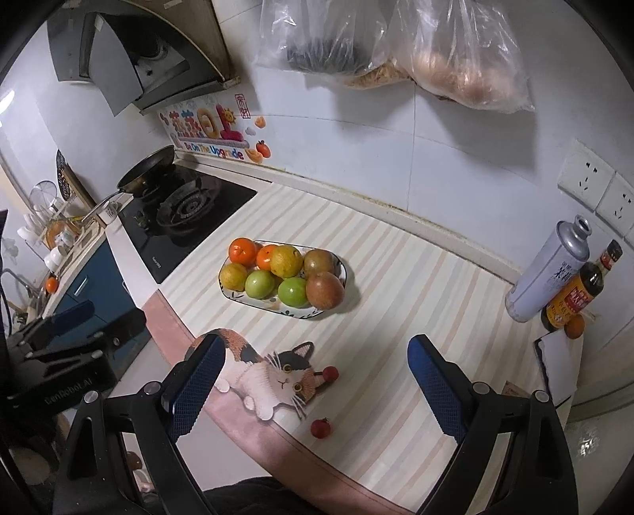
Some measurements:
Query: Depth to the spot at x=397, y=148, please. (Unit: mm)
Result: 396 millimeters.
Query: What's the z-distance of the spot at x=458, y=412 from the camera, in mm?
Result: Around 61 millimeters.
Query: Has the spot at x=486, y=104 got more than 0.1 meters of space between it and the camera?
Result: yes
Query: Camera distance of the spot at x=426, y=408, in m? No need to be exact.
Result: The camera is 0.32 meters from the spot at x=426, y=408.
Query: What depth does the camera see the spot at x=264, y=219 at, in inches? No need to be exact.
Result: Depth: 25 inches.
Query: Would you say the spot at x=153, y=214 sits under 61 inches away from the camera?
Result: yes
